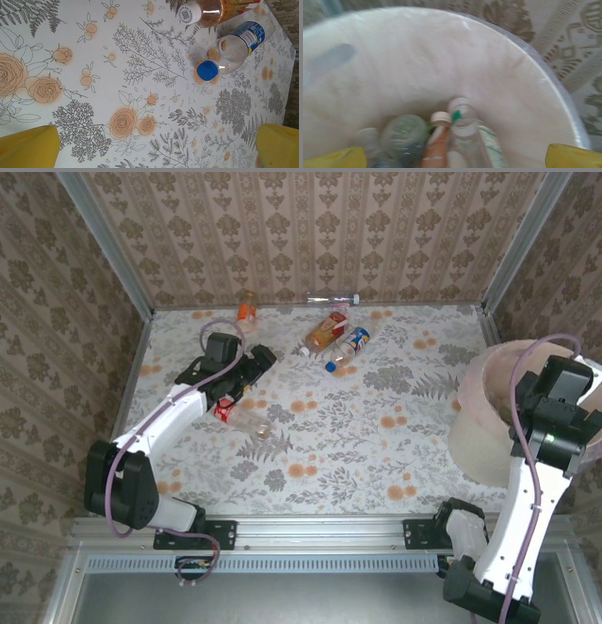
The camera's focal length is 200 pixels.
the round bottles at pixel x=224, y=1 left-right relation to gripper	right
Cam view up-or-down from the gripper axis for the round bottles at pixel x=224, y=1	up
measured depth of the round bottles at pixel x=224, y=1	288 mm
